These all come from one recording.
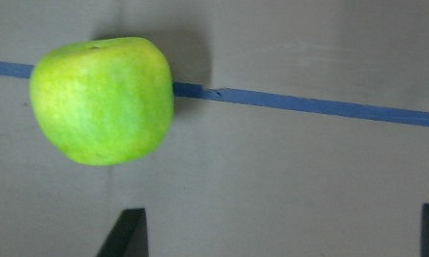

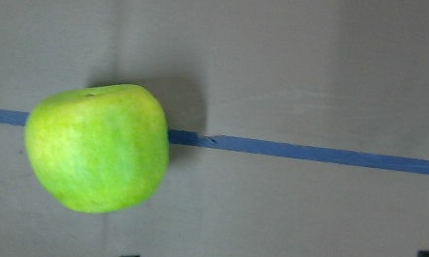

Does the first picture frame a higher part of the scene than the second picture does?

no

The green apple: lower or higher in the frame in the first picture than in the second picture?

higher

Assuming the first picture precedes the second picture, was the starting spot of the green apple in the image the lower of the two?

no

